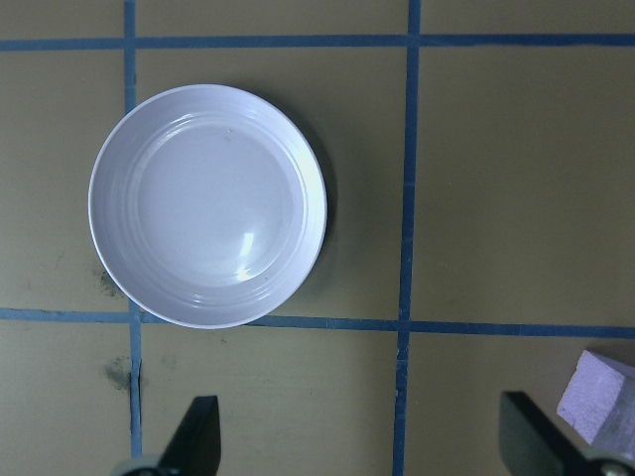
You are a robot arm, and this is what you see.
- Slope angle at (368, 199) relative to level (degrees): 0
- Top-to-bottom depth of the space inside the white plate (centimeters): 2.2
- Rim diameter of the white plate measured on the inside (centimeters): 19.1
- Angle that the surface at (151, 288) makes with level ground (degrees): 42
